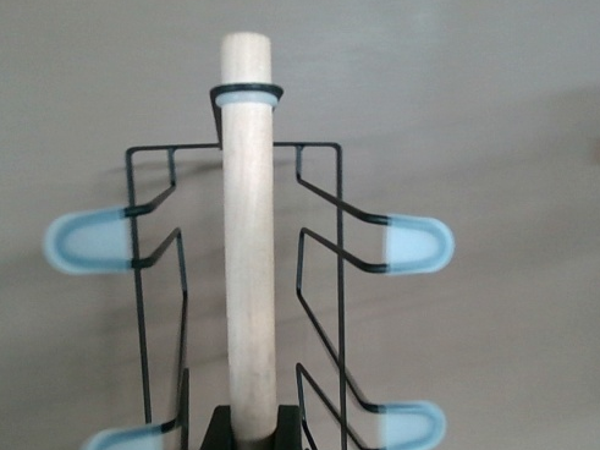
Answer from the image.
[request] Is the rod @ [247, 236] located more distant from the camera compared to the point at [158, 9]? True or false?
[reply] false
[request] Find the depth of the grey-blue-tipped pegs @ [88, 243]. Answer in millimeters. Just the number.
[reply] 147
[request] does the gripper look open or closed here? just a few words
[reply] closed on the rod
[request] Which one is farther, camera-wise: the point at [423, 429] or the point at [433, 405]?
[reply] point at [433, 405]
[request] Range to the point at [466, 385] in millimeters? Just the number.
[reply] 434
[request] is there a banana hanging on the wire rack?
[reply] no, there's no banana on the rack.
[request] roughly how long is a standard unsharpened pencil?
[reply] a standard new pencil is about 19 cm long.
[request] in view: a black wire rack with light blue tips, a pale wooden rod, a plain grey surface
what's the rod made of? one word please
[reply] wood
